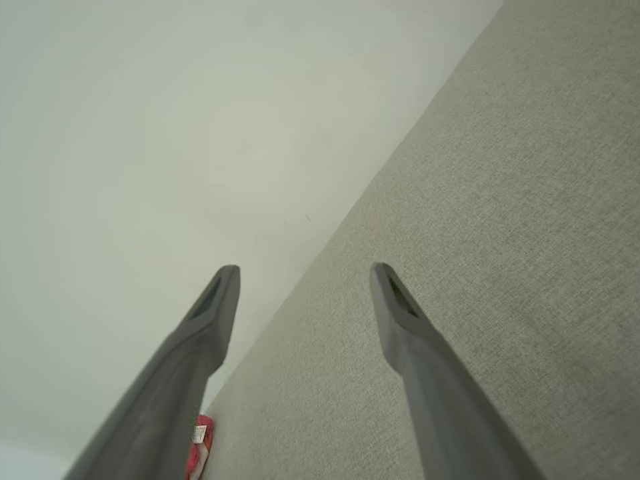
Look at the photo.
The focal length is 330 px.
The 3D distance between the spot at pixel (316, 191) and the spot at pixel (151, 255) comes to 37.9 cm.
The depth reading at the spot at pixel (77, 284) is 72.0 cm.
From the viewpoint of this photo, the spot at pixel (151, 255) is 69.6 cm away.
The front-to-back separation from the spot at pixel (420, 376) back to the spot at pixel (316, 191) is 58.0 cm.
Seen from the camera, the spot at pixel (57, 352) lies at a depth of 80.5 cm.
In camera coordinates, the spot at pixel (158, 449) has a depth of 5.7 cm.
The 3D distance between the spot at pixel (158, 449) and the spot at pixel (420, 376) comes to 5.6 cm.
